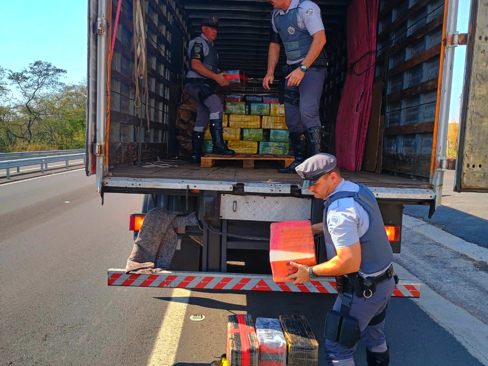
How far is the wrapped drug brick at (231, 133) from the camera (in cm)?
639.5
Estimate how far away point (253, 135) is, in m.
6.42
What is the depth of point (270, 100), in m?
6.39
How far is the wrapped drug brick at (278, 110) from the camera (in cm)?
639.8
